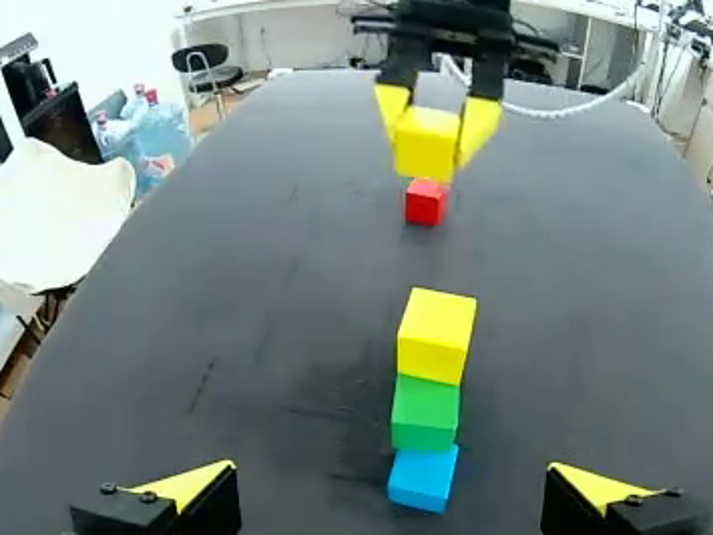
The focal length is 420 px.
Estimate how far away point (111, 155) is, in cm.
155.0
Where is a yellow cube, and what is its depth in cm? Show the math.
Location: (438, 320)
Edge pixels: (425, 377), (443, 292)
Span in the image = √((443 − 425)² + (377 − 292)²) = 87 px
Physical span ≈ 4.0 cm
Distance from the camera = focal length × physical span / span in the image = 420 × 4.0 / 87 = 19.3 cm
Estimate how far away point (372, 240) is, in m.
0.36
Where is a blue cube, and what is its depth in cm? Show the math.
Location: (420, 477)
Edge pixels: (394, 467), (451, 480)
Span in the image = √((451 − 394)² + (480 − 467)²) = 58 px
Physical span ≈ 2.9 cm
Distance from the camera = focal length × physical span / span in the image = 420 × 2.9 / 58 = 21.0 cm
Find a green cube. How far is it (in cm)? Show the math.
Location: (424, 405)
Edge pixels: (392, 411), (458, 417)
Span in the image = √((458 − 392)² + (417 − 411)²) = 66 px
Physical span ≈ 3.0 cm
Distance from the camera = focal length × physical span / span in the image = 420 × 3.0 / 66 = 19.1 cm
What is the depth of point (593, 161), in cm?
45.8
